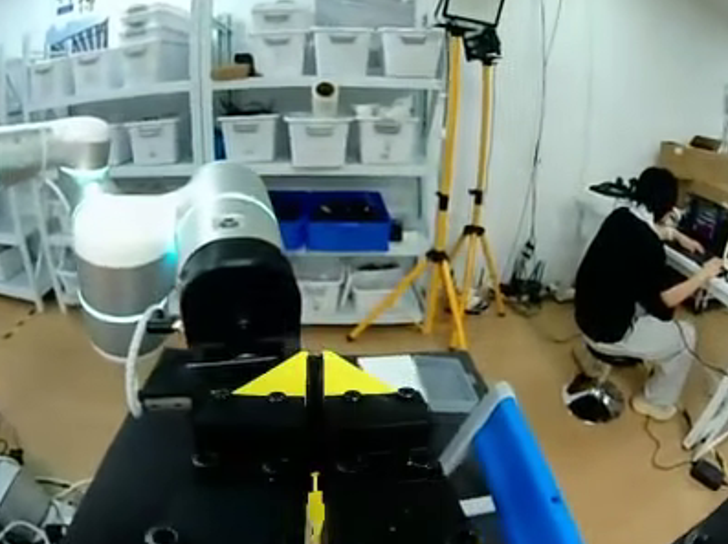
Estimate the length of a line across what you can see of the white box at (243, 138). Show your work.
Actual size ≈ 25.2 cm
Endpoints: (224, 138), (275, 138)
Size in pixels = 275 − 224 = 51 px
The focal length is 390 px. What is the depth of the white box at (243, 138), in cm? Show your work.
Distance from the camera = focal length × actual size / size in pixels = 390 × 25.2 / 51 = 192.7 cm
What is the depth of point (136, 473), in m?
0.47
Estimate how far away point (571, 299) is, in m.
2.33
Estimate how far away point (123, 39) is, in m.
1.67
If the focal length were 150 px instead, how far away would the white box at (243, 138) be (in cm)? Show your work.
Distance from the camera = focal length × actual size / size in pixels = 150 × 25.2 / 51 = 74.1 cm
